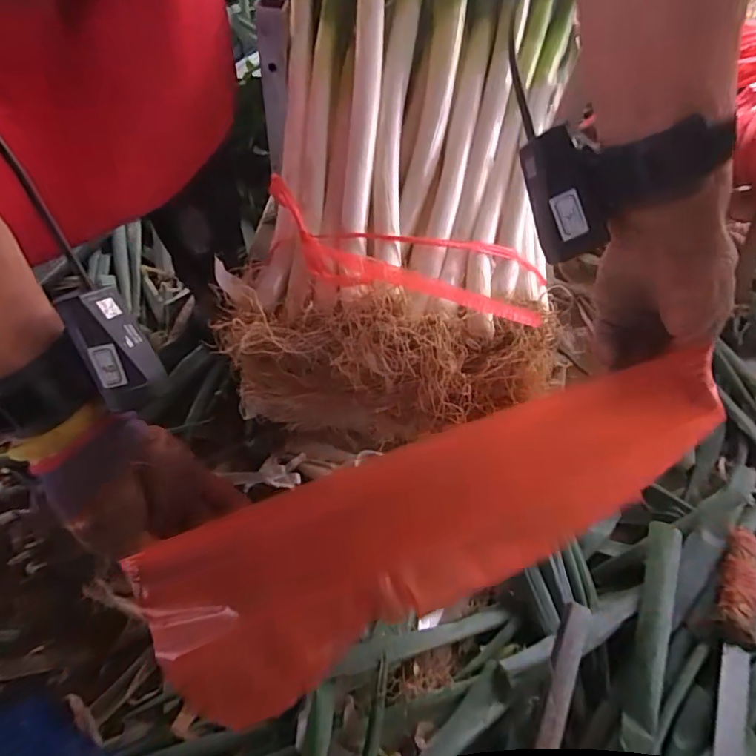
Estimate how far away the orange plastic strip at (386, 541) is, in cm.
34.7
